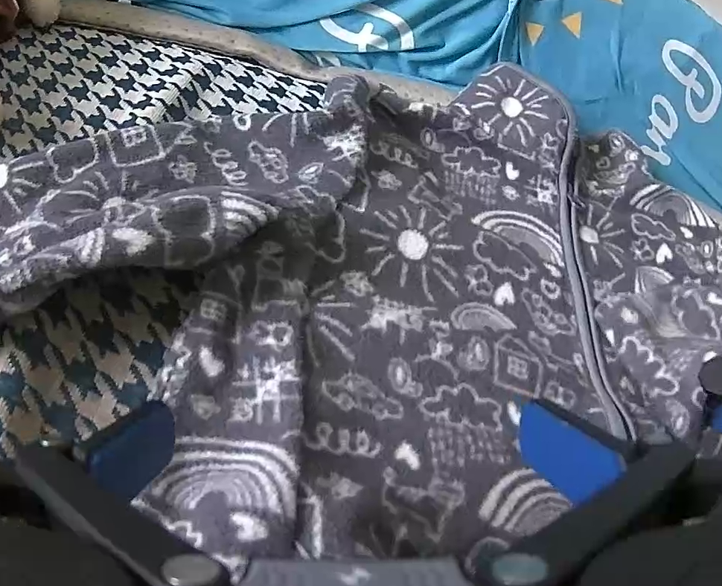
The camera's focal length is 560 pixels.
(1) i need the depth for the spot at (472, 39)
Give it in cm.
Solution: Maybe 39.8 centimetres.
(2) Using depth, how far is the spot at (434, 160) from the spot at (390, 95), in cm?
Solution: About 5.1 centimetres.
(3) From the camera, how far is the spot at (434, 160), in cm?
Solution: About 34.4 centimetres from the camera.
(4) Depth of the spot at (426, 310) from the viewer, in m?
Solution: About 0.269 metres.
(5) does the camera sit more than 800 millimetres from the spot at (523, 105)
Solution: No
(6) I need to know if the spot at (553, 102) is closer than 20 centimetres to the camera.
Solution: No
